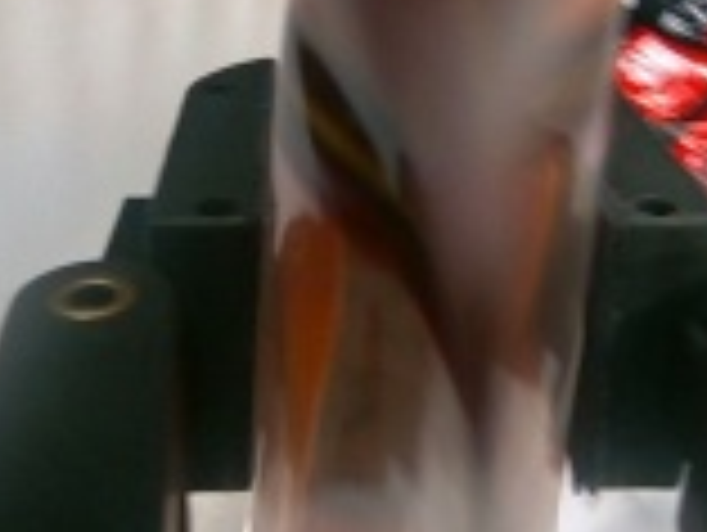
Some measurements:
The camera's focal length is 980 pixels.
Report the depth value at the blurred bag at (439, 92). In centimeters, please. Just the number. Answer: 6.7
Length of the straight line joining point (619, 236) and the blurred bag at (439, 92) (centimeters)? Just the number. Answer: 2.0
Depth of point (470, 15) from the viewer (centimeters)? Just the number. Answer: 6.5
Let me know the depth of point (159, 380). In centimeters, please. Just the number. Answer: 6.7
If I'm looking through this camera, how far away is point (619, 236) (centimeters)? Just the number. Answer: 7.7
Less than 20 cm between the lens and point (51, 299)? Answer: yes
how far away is point (421, 101) from the camera in this shot
In centimeters, please. Just the number. Answer: 6.7
